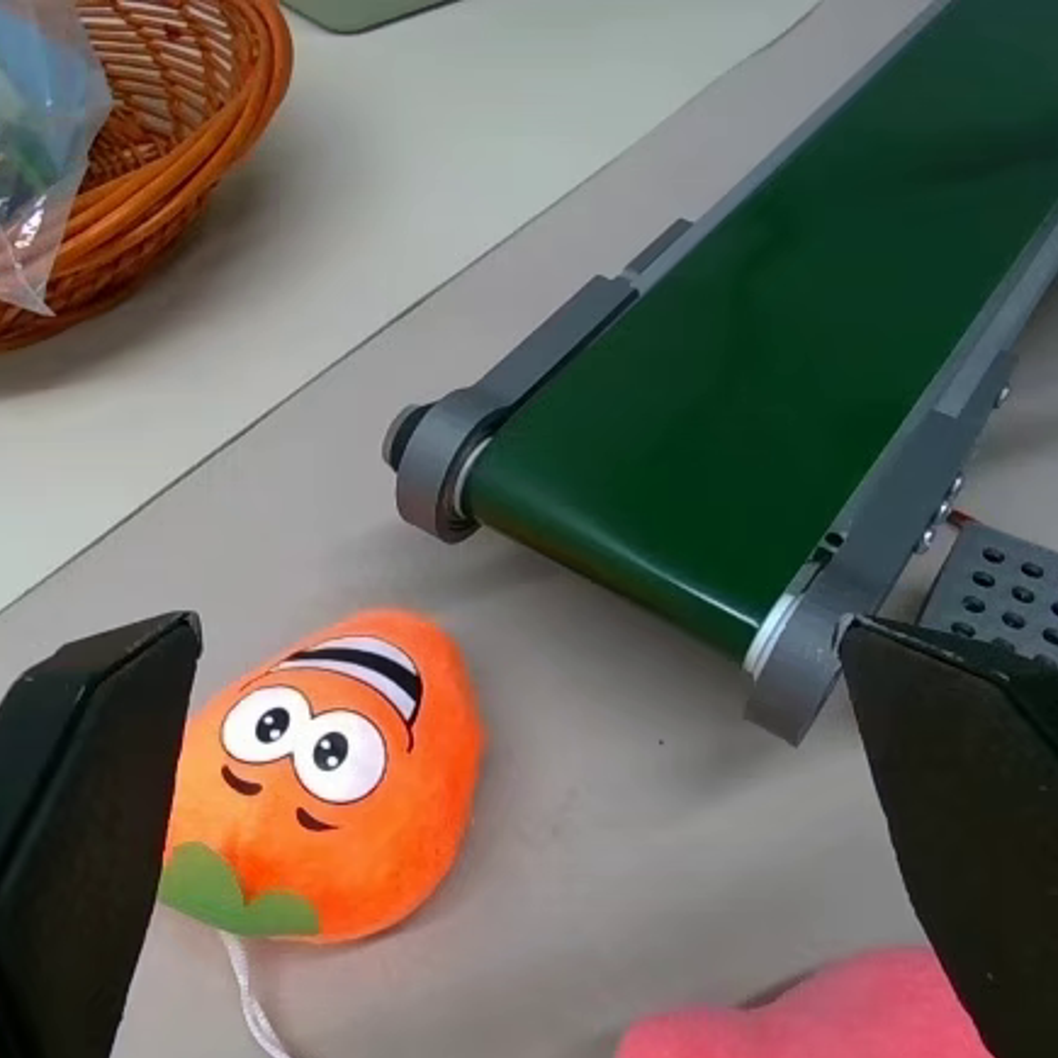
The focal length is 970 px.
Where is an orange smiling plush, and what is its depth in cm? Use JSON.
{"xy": [329, 767], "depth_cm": 21.0}
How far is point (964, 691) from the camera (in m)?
0.080
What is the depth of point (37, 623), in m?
0.293
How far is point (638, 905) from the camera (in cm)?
22.8
